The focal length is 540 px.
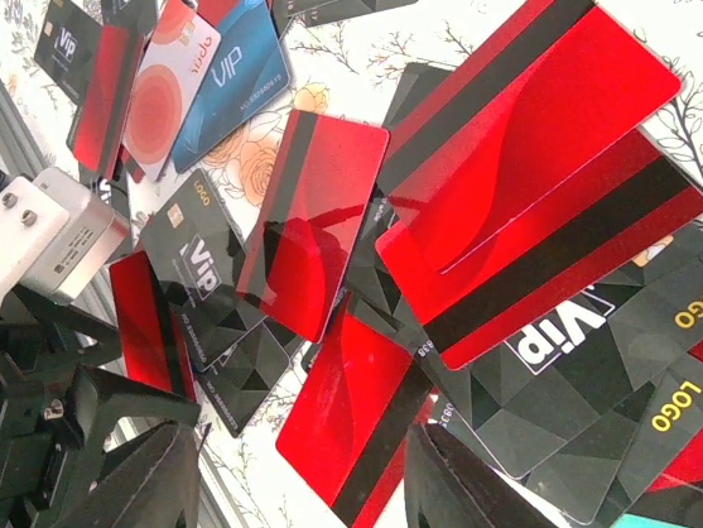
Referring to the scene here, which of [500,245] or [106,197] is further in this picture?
[106,197]

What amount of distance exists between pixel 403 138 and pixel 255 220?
0.08 m

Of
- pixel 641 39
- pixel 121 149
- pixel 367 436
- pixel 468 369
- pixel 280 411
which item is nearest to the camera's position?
pixel 641 39

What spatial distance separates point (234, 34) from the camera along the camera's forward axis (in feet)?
0.82

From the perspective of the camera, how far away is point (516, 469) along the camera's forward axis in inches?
6.76

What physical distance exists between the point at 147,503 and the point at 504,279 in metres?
0.13

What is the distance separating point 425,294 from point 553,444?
0.06 metres

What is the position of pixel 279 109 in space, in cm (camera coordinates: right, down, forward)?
(-3.2, -6.8, 23.5)

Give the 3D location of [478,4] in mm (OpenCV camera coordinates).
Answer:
(42, -86, 184)

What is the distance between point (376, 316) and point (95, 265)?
0.370 feet

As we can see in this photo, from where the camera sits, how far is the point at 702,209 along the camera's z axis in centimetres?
14.8

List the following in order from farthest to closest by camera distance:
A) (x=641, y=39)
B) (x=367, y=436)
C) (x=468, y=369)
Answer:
(x=367, y=436), (x=468, y=369), (x=641, y=39)

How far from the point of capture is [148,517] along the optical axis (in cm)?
6.6

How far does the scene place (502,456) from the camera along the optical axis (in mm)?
174

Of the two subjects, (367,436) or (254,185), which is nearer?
(367,436)

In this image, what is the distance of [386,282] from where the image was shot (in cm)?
20.0

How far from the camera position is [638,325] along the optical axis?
0.15 meters

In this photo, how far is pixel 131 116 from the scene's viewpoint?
0.975ft

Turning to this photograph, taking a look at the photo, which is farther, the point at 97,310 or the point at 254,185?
the point at 97,310

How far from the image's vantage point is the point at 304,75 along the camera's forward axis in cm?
22.7

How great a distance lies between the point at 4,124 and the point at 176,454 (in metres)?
0.44

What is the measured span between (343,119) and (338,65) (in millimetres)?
23

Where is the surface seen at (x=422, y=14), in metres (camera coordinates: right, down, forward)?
(0.025, -0.089, 0.196)
